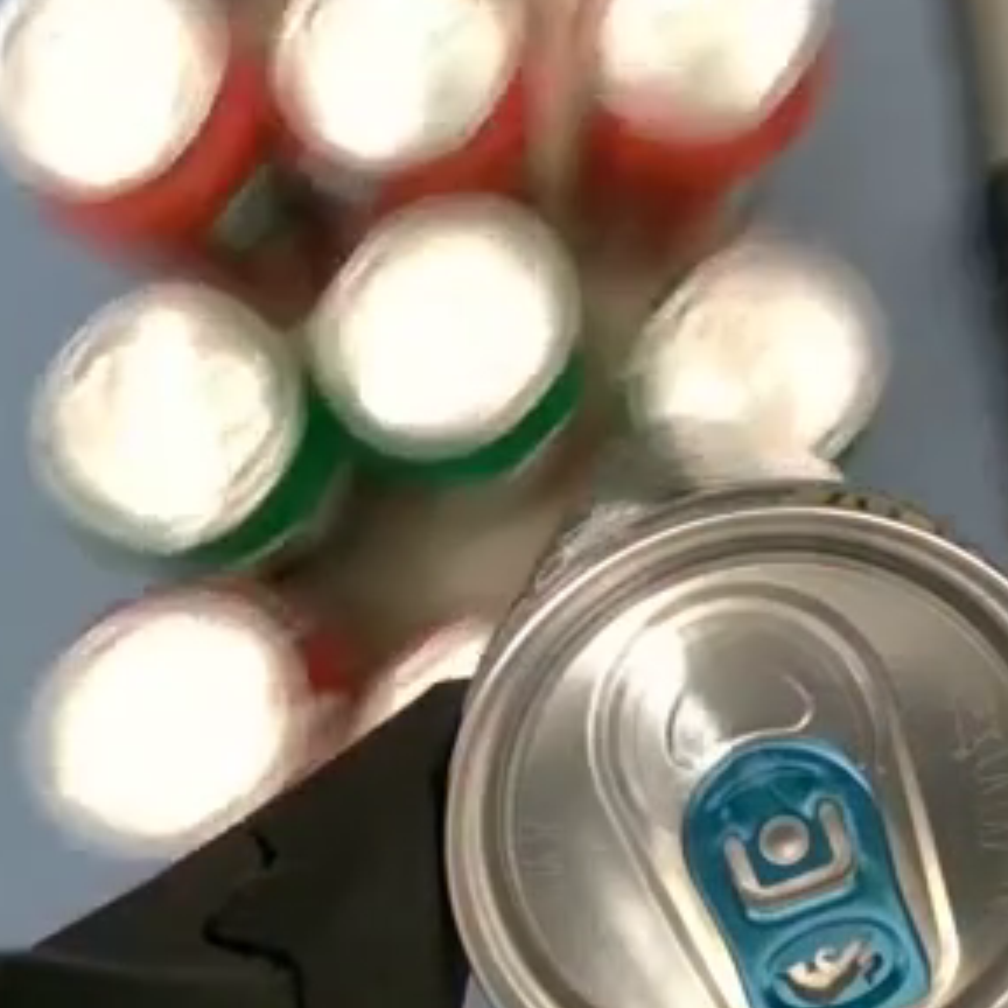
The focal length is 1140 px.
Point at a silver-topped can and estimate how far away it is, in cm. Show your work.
Location: (761, 355)
Edge pixels: (745, 434), (782, 242)
Apparent size = √((782 − 745)² + (434 − 242)²) = 196 px
Real size ≈ 5.0 cm
Depth = focal length × real size ÷ apparent size = 1140 × 5.0 ÷ 196 = 29.1 cm
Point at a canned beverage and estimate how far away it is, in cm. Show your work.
Location: (194, 456)
Edge pixels: (99, 316), (263, 560)
Apparent size = √((263 − 99)² + (560 − 316)²) = 294 px
Real size ≈ 6.7 cm
Depth = focal length × real size ÷ apparent size = 1140 × 6.7 ÷ 294 = 26.0 cm
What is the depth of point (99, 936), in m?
0.062
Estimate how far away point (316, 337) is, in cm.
26.7
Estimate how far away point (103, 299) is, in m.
0.419
